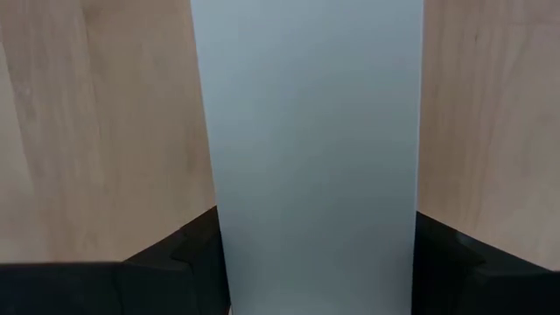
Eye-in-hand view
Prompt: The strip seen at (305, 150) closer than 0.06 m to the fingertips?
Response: Yep.

